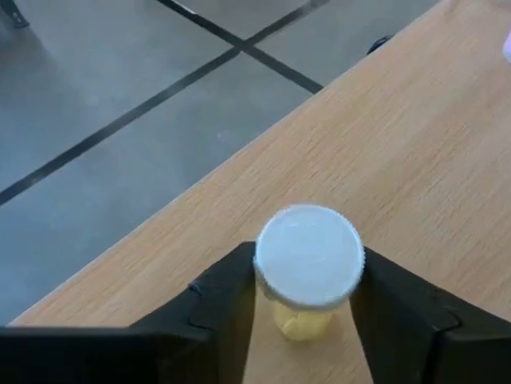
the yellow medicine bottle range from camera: 0.08 m
